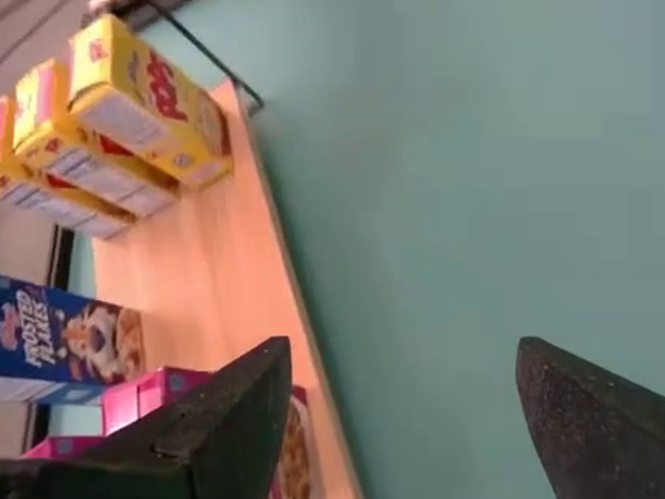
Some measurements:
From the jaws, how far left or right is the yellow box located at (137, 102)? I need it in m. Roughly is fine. Left 0.16 metres.
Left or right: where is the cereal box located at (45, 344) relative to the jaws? Left.
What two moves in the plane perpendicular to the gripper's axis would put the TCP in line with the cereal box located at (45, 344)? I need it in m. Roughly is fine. Left 0.22 metres; down 0.10 metres.
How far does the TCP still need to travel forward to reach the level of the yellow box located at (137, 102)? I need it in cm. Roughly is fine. 26 centimetres.
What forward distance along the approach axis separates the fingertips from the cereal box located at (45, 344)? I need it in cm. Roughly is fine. 20 centimetres.
